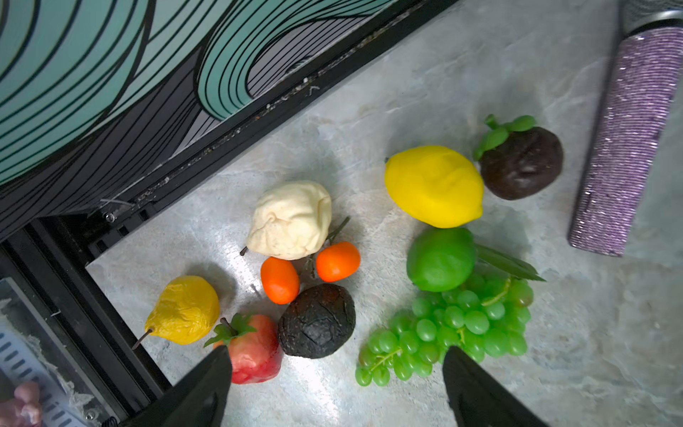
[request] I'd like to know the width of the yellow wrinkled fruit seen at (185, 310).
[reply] 2.1 inches
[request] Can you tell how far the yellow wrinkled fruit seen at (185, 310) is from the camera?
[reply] 8.2 inches
